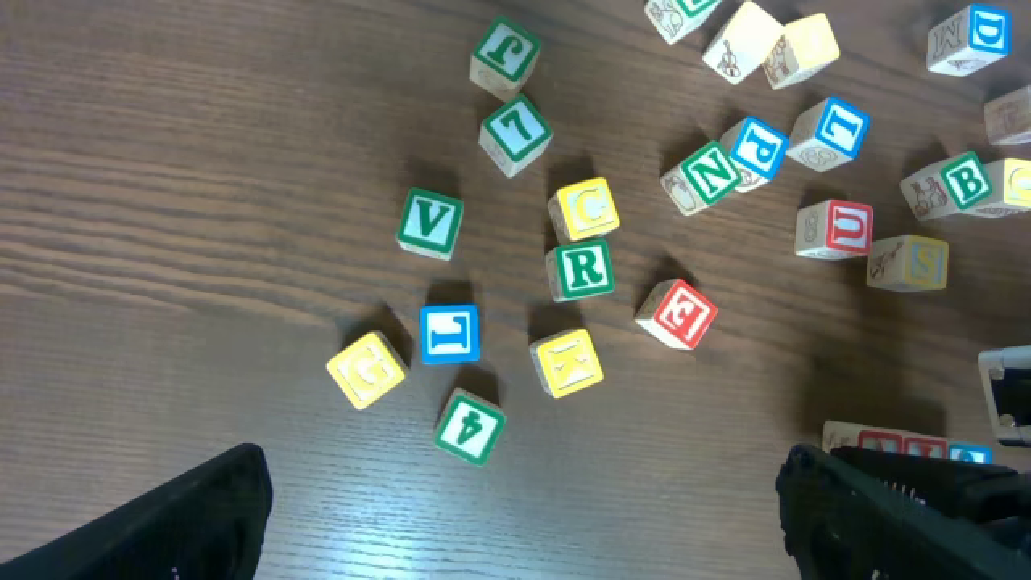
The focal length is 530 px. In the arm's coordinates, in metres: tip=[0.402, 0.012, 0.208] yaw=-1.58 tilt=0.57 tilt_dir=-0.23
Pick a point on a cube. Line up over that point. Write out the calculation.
Cube: at (366, 369)
Going straight down, the gripper lands at: (466, 388)
Offset right in the picture ≈ -0.052 m
Offset up in the picture ≈ 0.010 m
Picture right, in the arm's axes = (cos(yaw), sin(yaw)) = (cos(-1.58), sin(-1.58)) = (-0.009, -1.000)
Picture up, in the arm's axes = (-sin(yaw), cos(yaw)) = (1.000, -0.009)
Move = offset right × picture right + offset up × picture up = -0.052 × (-0.009, -1.000) + 0.010 × (1.000, -0.009) = (0.010, 0.052) m
New position = tip + move = (0.402, 0.012) + (0.010, 0.052) = (0.412, 0.064) m
Distance to move = √(0.010² + 0.052²) = 0.053 m
Already lined up (within 0.02 m)? 0.053 ≥ 0.02, so no
